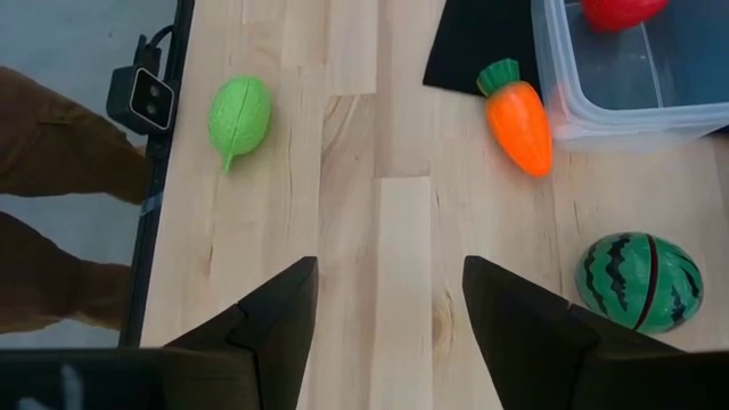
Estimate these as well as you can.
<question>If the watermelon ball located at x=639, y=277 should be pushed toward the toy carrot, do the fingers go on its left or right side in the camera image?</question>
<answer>Right.</answer>
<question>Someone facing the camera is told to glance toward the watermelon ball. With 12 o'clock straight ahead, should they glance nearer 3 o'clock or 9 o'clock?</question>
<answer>9 o'clock.</answer>
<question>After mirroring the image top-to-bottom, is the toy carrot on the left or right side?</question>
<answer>Right.</answer>
